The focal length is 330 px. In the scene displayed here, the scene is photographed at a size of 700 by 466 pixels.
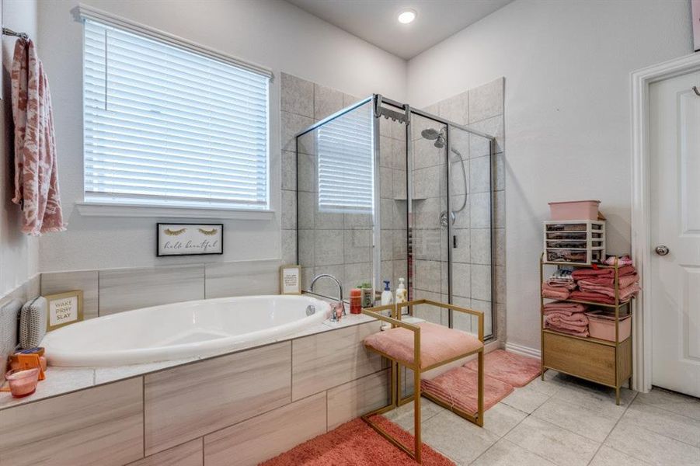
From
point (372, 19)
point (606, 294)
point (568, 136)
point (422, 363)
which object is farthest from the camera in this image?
point (372, 19)

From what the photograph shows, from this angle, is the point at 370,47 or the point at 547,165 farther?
the point at 370,47

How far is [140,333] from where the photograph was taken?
6.25 ft

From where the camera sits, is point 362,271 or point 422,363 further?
point 362,271

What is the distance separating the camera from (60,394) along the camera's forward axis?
1.05 meters

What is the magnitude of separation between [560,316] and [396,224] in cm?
122

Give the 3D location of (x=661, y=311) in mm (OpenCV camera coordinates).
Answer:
(1956, 495, 2053)

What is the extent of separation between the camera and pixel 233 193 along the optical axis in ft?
7.87

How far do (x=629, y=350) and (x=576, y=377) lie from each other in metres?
0.38

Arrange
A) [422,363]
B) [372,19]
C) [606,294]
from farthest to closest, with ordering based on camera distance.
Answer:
1. [372,19]
2. [606,294]
3. [422,363]

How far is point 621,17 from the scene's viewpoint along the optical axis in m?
2.14

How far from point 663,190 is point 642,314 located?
788mm

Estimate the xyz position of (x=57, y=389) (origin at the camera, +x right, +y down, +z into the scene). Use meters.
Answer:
(-0.96, 0.51, 1.08)

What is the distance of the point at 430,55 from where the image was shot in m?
3.33

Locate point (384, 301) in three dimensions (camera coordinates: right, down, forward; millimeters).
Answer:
(216, 434, 2064)

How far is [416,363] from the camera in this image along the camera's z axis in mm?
1486

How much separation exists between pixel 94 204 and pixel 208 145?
2.55ft

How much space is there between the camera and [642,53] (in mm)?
2062

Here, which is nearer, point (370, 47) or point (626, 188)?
point (626, 188)

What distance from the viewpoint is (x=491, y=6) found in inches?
108

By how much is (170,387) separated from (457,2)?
3270mm

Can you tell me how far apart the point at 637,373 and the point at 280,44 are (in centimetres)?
341

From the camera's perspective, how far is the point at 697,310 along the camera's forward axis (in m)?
1.94
